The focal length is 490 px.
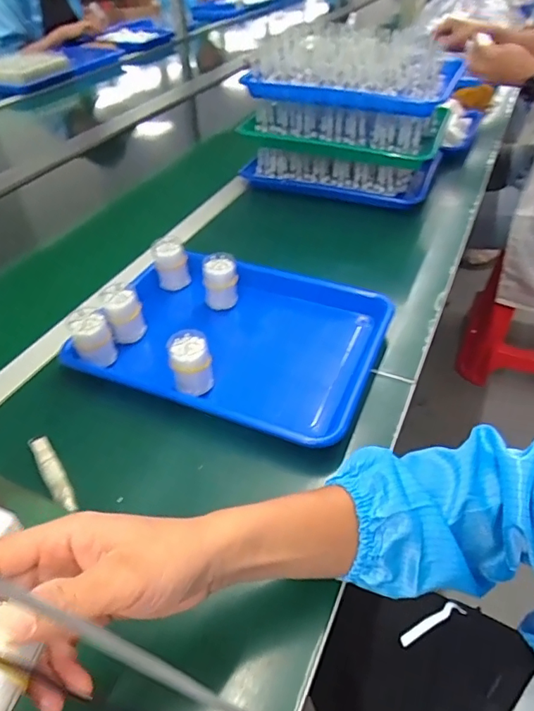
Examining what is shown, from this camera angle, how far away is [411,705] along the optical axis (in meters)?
0.46

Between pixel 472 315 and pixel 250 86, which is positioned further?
pixel 472 315

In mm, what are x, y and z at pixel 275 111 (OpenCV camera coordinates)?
(14, -432, 875)

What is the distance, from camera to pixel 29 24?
1.98 m

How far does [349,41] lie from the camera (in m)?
0.82

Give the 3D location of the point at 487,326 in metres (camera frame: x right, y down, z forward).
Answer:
(0.692, -0.090, 1.552)

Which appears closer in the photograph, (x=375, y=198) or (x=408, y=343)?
(x=408, y=343)

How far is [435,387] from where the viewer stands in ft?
4.90

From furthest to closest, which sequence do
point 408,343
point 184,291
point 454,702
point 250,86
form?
point 250,86
point 184,291
point 408,343
point 454,702

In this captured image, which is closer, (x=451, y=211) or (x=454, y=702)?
(x=454, y=702)

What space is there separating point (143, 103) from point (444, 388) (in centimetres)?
171.8

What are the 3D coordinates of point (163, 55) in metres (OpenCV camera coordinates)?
(-0.475, -1.384, 2.274)

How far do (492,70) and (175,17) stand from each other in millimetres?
1555

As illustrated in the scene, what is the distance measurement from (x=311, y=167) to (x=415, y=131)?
0.634ft

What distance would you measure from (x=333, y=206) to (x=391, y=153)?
0.434 ft

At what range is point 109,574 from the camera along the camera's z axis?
0.819ft

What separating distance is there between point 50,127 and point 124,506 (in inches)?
90.71

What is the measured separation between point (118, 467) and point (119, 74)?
1.99 meters

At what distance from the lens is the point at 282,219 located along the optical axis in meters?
0.86

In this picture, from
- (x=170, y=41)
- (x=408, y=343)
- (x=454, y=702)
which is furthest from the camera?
(x=170, y=41)

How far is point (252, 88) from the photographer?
2.614 ft

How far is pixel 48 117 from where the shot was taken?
7.236ft

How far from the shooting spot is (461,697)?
1.462 ft
